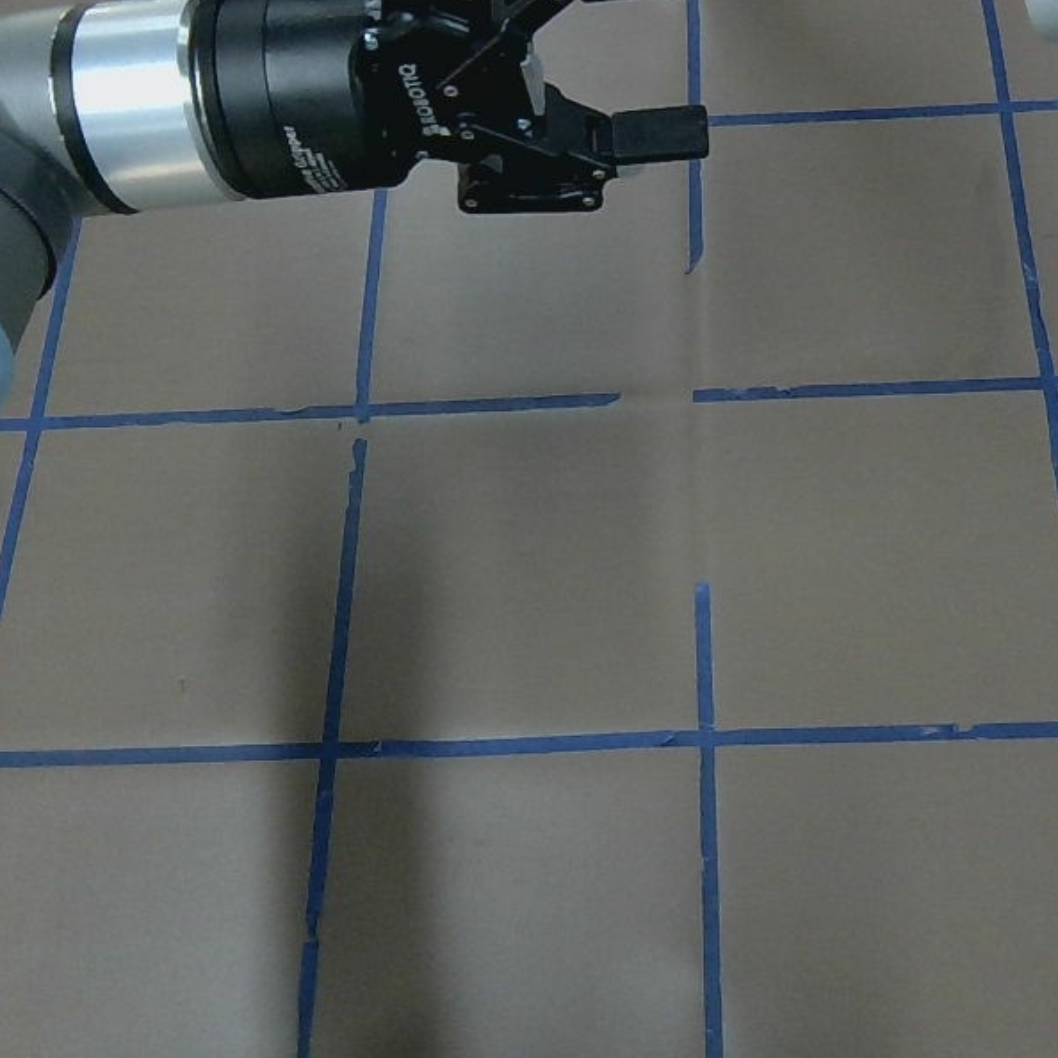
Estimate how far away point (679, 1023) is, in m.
0.718
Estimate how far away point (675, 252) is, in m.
0.937
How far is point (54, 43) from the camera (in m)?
0.428
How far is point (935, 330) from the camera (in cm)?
89.8
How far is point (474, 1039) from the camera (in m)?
0.719
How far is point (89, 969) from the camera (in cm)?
74.7
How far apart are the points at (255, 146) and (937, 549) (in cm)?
54.3
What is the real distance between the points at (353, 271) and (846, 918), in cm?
57.2
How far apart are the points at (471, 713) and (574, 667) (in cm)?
7.2
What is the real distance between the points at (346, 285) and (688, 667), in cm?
39.0
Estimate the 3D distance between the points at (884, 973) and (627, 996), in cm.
15.0
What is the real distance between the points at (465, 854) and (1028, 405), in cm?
47.8
